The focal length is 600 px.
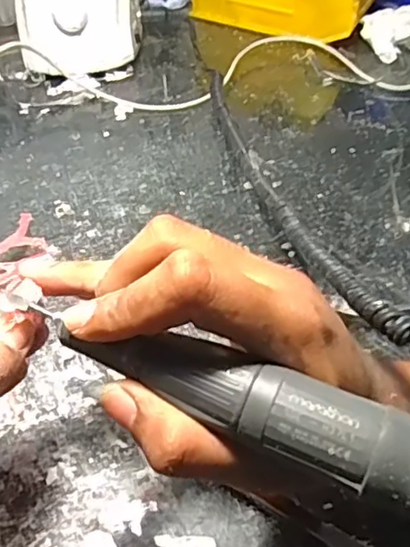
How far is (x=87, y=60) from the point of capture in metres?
0.522

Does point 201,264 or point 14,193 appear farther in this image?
point 14,193

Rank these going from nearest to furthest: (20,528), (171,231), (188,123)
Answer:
1. (171,231)
2. (20,528)
3. (188,123)

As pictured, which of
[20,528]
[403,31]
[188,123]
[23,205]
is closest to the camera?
[20,528]

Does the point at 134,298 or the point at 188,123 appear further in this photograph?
the point at 188,123

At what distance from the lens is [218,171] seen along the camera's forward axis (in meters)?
0.448

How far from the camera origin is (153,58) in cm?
56.4

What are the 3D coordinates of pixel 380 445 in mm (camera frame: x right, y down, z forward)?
(50, 49, 172)

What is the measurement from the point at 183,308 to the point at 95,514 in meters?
0.146

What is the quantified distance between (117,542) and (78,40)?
40.8 cm

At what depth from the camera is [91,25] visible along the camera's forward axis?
514 millimetres

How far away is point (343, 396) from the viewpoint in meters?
0.188

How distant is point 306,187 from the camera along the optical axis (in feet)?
1.437

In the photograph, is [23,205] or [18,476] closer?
[18,476]

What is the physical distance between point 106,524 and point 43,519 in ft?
0.094

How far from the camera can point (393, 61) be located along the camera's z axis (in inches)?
22.23

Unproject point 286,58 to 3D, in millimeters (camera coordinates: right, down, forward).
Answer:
(79, -207, 572)

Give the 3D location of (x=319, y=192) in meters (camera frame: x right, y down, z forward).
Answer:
(0.083, -0.059, 0.434)

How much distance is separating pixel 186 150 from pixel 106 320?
0.300 metres

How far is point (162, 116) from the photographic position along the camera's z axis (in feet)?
1.636

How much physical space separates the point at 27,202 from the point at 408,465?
0.329m

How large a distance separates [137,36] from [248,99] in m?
0.128

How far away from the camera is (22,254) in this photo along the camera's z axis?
0.386m
